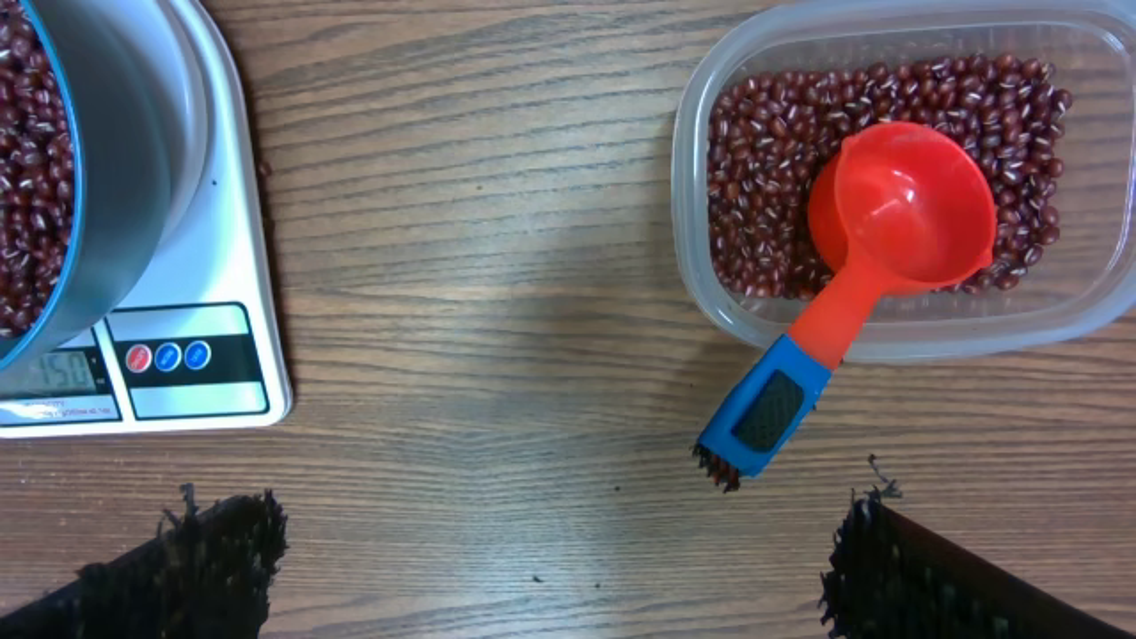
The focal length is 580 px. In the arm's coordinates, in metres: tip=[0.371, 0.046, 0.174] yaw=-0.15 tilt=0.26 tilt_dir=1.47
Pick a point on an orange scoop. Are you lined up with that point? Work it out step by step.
Orange scoop: at (900, 203)
Going straight down, the gripper lands at: (570, 325)
Offset right in the picture ≈ 0.128 m
Offset up in the picture ≈ 0.057 m
Picture right, in the arm's axes = (cos(yaw), sin(yaw)) = (cos(-0.15), sin(-0.15)) = (0.989, -0.149)
Picture up, in the arm's axes = (-sin(yaw), cos(yaw)) = (0.149, 0.989)
Move = offset right × picture right + offset up × picture up = 0.128 × (0.989, -0.149) + 0.057 × (0.149, 0.989) = (0.135, 0.037) m
Target = tip + move = (0.371, 0.046) + (0.135, 0.037) = (0.506, 0.083) m
Length of the move = √(0.135² + 0.037²) = 0.140 m
Lined up (within 0.02 m)? 0.140 ≥ 0.02, so no
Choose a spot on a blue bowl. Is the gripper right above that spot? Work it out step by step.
Blue bowl: at (112, 109)
Going straight down, the gripper lands at: (570, 325)
Offset right in the picture ≈ -0.144 m
Offset up in the picture ≈ 0.083 m
Picture right, in the arm's axes = (cos(yaw), sin(yaw)) = (cos(-0.15), sin(-0.15)) = (0.989, -0.149)
Picture up, in the arm's axes = (-sin(yaw), cos(yaw)) = (0.149, 0.989)
Move = offset right × picture right + offset up × picture up = -0.144 × (0.989, -0.149) + 0.083 × (0.149, 0.989) = (-0.130, 0.104) m
Target = tip + move = (0.371, 0.046) + (-0.130, 0.104) = (0.241, 0.150) m
Length of the move = √((-0.130)² + 0.104²) = 0.166 m
Lined up (within 0.02 m)? 0.166 ≥ 0.02, so no
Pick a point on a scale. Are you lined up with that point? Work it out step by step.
Scale: at (174, 364)
Going straight down, the gripper lands at: (570, 325)
Offset right in the picture ≈ -0.183 m
Offset up in the picture ≈ -0.018 m
Picture right, in the arm's axes = (cos(yaw), sin(yaw)) = (cos(-0.15), sin(-0.15)) = (0.989, -0.149)
Picture up, in the arm's axes = (-sin(yaw), cos(yaw)) = (0.149, 0.989)
Move = offset right × picture right + offset up × picture up = -0.183 × (0.989, -0.149) + (-0.018) × (0.149, 0.989) = (-0.184, 0.009) m
Target = tip + move = (0.371, 0.046) + (-0.184, 0.009) = (0.187, 0.055) m
Length of the move = √((-0.184)² + 0.009²) = 0.184 m
Lined up (within 0.02 m)? 0.184 ≥ 0.02, so no
